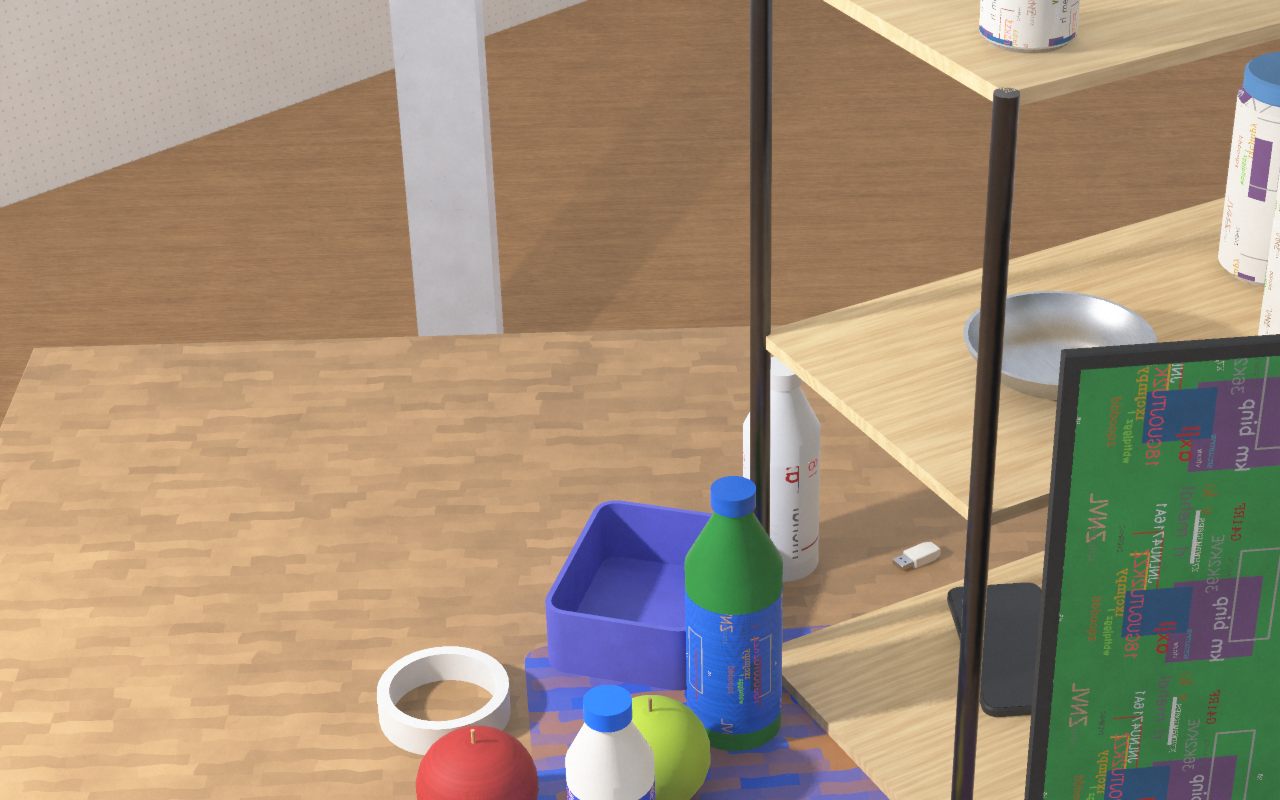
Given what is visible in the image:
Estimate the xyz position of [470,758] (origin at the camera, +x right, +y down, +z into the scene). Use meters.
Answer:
(-0.109, 0.231, 1.460)

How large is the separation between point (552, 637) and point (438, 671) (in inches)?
3.39

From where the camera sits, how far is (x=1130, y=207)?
362.5cm

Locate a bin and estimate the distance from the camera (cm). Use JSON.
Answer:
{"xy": [629, 585], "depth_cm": 173.5}

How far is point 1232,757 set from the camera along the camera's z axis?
4.353 feet

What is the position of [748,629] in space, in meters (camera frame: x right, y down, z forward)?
(0.073, 0.153, 1.518)

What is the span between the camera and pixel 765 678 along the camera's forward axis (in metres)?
1.547

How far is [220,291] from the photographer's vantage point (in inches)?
136.27

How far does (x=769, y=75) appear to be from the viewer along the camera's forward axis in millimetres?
1411

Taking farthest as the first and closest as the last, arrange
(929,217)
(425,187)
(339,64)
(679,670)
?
(339,64) → (929,217) → (425,187) → (679,670)

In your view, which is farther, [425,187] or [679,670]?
[425,187]

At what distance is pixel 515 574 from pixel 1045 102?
245.5 centimetres

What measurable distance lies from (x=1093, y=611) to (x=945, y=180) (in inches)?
99.32

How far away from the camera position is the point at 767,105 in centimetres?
142.0

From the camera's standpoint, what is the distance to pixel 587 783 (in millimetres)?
1387

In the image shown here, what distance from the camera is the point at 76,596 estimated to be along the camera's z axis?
174.6 cm

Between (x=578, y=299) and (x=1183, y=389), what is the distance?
2258mm

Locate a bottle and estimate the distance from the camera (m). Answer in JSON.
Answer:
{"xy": [609, 751], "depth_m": 1.381}

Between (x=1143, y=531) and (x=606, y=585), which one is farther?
(x=606, y=585)
